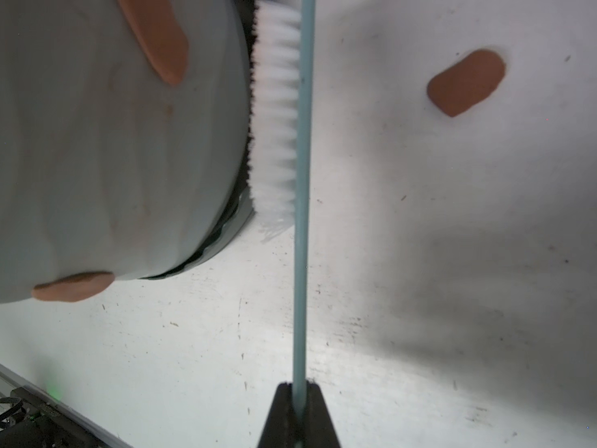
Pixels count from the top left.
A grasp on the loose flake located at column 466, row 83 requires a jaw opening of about 2 centimetres.
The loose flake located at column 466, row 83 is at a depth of 12 centimetres.
